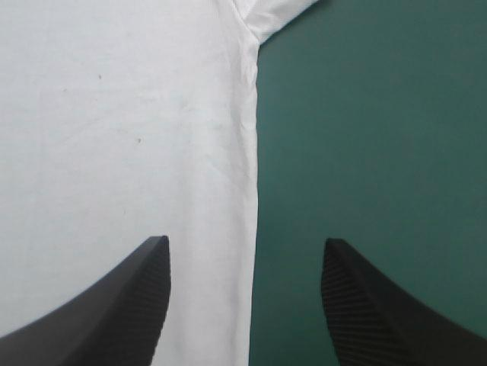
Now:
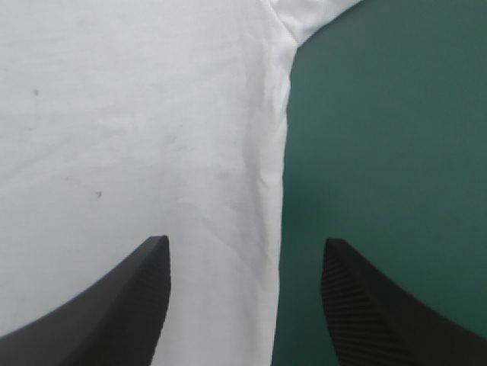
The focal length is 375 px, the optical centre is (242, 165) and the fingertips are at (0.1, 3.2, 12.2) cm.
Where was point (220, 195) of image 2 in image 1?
[217, 139]
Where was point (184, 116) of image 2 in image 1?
[192, 89]
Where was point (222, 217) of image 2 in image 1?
[218, 154]
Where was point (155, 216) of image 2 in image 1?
[175, 153]
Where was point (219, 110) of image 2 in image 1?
[214, 85]
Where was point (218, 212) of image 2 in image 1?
[215, 150]
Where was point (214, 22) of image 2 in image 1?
[208, 31]
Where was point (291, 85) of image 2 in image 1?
[258, 67]
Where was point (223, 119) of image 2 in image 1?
[216, 90]
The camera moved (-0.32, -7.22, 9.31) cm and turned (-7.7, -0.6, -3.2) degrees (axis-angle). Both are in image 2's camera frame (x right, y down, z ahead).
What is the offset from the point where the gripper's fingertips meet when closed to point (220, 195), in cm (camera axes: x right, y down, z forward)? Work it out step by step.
Match in image 1: (217, 139)
Lens distortion: small
With the camera's turn undone = (217, 139) rotated by (7.7, 0.6, 3.2) degrees = (223, 86)
Shift in y = 86 - 195 = -109 px
Pixels from centre = 86 - 165 = -79 px
Depth = (focal length * move down - pixels from centre * move ahead) / shift = (375 * (-7.22) - (-79) * 9.31) / (-109) = (-2707.5 - (-735.49)) / (-109) = -1972.01 / (-109) = 18.1 cm
Right of the camera = (x - centre x) * depth / focal length = (220 - 242) * 18.1 / 375 = -1.1 cm
Down from the camera = (y - centre y) * depth / focal length = (195 - 165) * 18.1 / 375 = 1.4 cm
Offset = (right, down, depth) - fingertips = (-1.1, 1.4, 18.1) - (0.1, 3.2, 12.2) = (-1.2, -1.8, 5.9) cm
Between the fingers? no
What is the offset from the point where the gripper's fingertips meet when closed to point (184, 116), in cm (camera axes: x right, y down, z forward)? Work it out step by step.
Match in image 1: (192, 89)
Lens distortion: small
With the camera's turn undone = (192, 89) rotated by (7.7, 0.6, 3.2) degrees = (200, 32)
Shift in y = 32 - 116 = -84 px
Pixels from centre = 32 - 165 = -133 px
Depth = (focal length * move down - pixels from centre * move ahead) / shift = (375 * (-7.22) - (-133) * 9.31) / (-84) = (-2707.5 - (-1238.23)) / (-84) = -1469.27 / (-84) = 17.5 cm
Right of the camera = (x - centre x) * depth / focal length = (184 - 242) * 17.5 / 375 = -2.7 cm
Down from the camera = (y - centre y) * depth / focal length = (116 - 165) * 17.5 / 375 = -2.3 cm
Offset = (right, down, depth) - fingertips = (-2.7, -2.3, 17.5) - (0.1, 3.2, 12.2) = (-2.8, -5.5, 5.3) cm
Between the fingers? no
